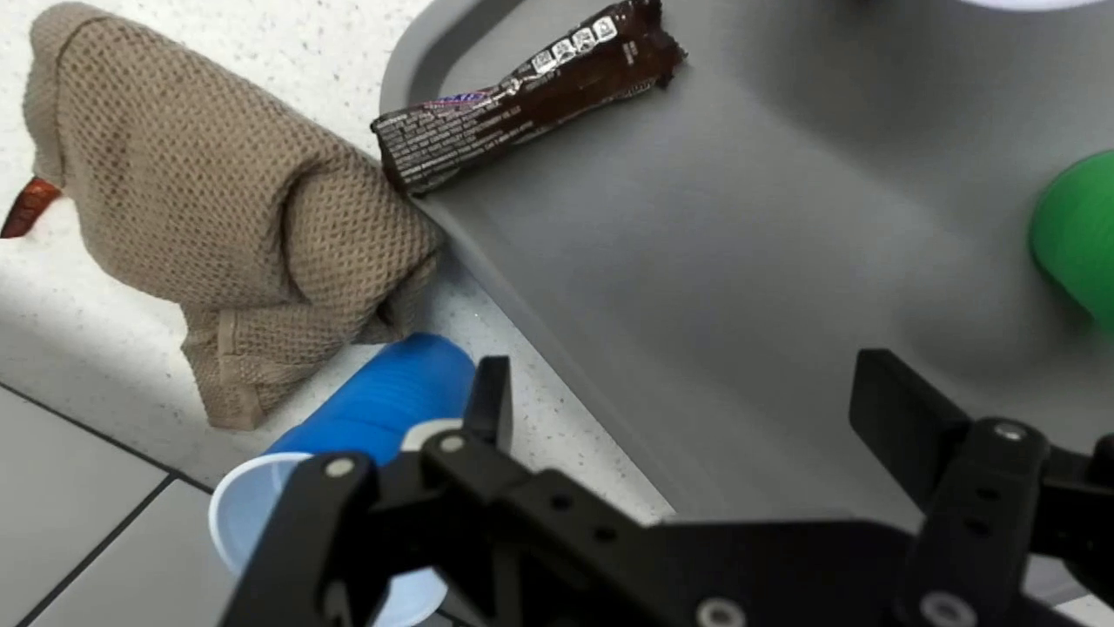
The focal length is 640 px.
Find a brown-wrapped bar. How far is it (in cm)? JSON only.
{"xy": [522, 91], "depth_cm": 23.7}
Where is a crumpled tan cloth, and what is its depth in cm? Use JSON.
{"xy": [200, 175], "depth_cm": 25.1}
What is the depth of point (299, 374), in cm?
32.7
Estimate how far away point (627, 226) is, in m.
0.29
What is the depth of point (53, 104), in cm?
26.7
